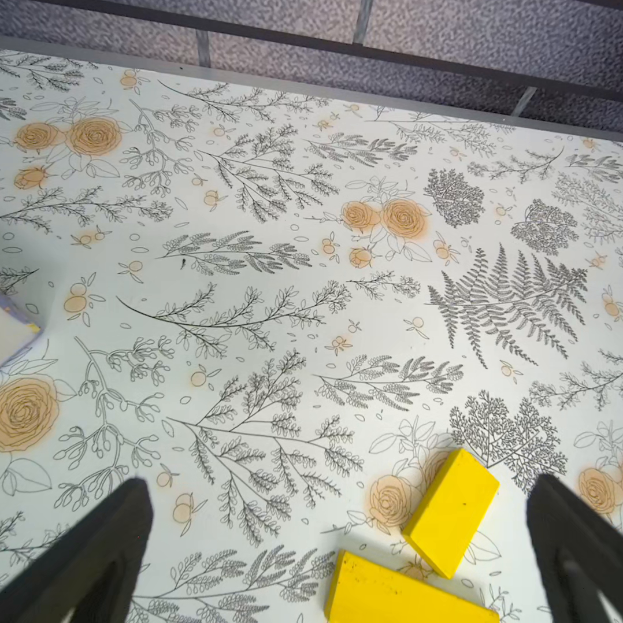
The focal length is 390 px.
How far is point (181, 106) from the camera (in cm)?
34.6
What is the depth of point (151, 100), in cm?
34.2
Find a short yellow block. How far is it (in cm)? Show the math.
Position in the image: (451, 511)
Opposite edges: (424, 559), (480, 463)
Apparent size = √((480 − 424)² + (559 − 463)²) = 111 px
True size ≈ 6.2 cm
Depth = focal length × true size ÷ apparent size = 390 × 6.2 ÷ 111 = 21.8 cm
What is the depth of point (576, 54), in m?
0.41
